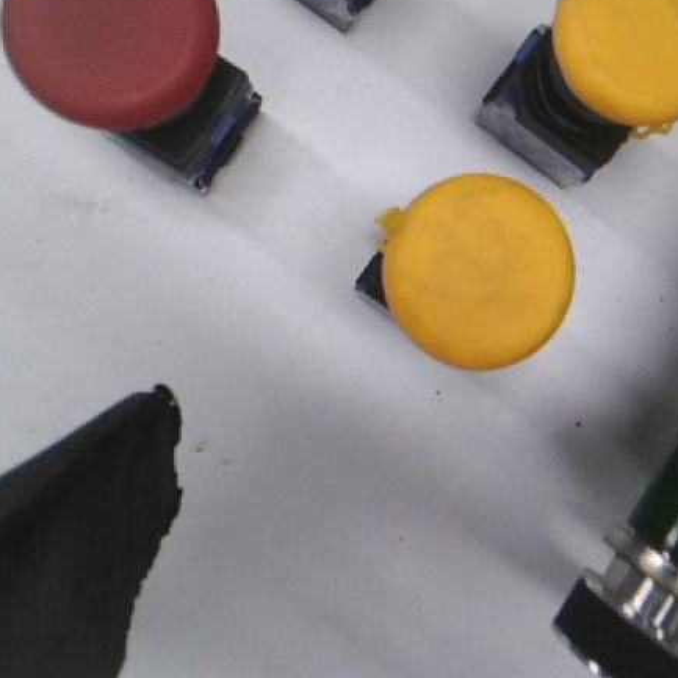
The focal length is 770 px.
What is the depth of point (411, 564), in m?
0.219
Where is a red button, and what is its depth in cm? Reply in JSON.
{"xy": [110, 24], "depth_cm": 14.1}
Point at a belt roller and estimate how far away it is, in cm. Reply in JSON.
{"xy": [649, 586], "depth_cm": 15.7}
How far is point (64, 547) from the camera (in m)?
0.082
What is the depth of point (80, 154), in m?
0.212
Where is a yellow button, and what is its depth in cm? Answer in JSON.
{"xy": [479, 270], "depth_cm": 15.1}
